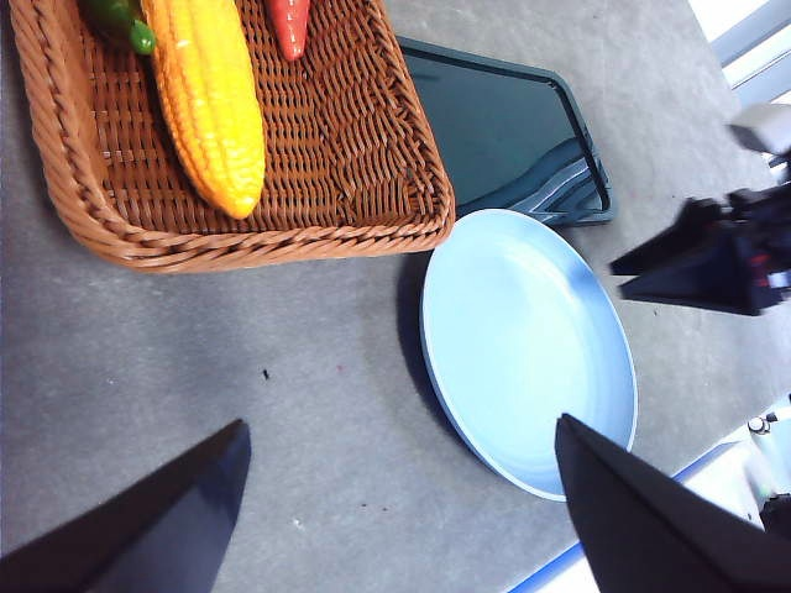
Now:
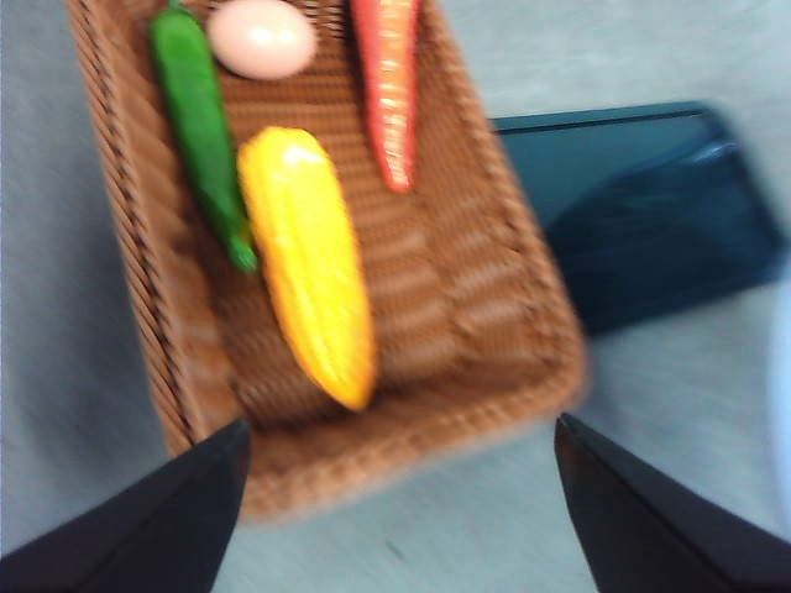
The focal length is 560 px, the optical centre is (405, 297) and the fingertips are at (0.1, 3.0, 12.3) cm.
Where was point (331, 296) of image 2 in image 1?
[229, 104]
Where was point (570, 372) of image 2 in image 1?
[445, 220]
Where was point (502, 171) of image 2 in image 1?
[394, 49]
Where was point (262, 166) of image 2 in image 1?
out of view
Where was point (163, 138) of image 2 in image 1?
out of view
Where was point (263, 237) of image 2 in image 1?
[163, 41]
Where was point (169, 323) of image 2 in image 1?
[60, 72]
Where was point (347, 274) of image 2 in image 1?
[247, 91]
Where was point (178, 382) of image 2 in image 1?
[66, 125]
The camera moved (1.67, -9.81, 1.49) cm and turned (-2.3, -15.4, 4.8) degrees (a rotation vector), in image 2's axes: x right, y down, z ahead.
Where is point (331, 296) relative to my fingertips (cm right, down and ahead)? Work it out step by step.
Same point in image 1: (229, 104)
Lens distortion: small
With the camera's turn undone = (229, 104) rotated by (2.3, 15.4, -4.8) degrees = (368, 97)
Parallax in y = 97 - 296 = -199 px
Pixels from centre = 97 - 297 = -200 px
Depth = (focal length · move down - pixels from centre · move ahead) / parallax = (560 · (-9.81) - (-200) · 1.49) / (-199) = (-5493.6 - (-298)) / (-199) = -5195.6 / (-199) = 26.1 cm
Right of the camera = (x - centre x) · depth / focal length = (331 - 405) · 26.1 / 560 = -3.4 cm
Down from the camera = (y - centre y) · depth / focal length = (296 - 297) · 26.1 / 560 = 0.0 cm
From the fingertips = (right, down, depth) - fingertips = (-3.4, 0.0, 26.1) - (0.1, 3.0, 12.3) = (-3.5, -3.0, 13.8) cm
Is that point where the fingertips would close? no
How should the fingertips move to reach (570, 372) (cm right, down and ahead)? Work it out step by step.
Same point in image 1: (445, 220)
Lens distortion: small
With the camera's turn undone = (445, 220) rotated by (2.3, 15.4, -4.8) degrees = (596, 182)
Parallax in y = 182 - 372 = -190 px
Pixels from centre = 182 - 297 = -115 px
Depth = (focal length · move down - pixels from centre · move ahead) / parallax = (560 · (-9.81) - (-115) · 1.49) / (-190) = (-5493.6 - (-171.35)) / (-190) = -5322.25 / (-190) = 28.0 cm
Right of the camera = (x - centre x) · depth / focal length = (570 - 405) · 28.0 / 560 = 8.2 cm
Down from the camera = (y - centre y) · depth / focal length = (372 - 297) · 28.0 / 560 = 3.8 cm
From the fingertips = (right, down, depth) - fingertips = (8.2, 3.8, 28.0) - (0.1, 3.0, 12.3) = (8.1, 0.8, 15.7) cm
Is that point where the fingertips would close? no
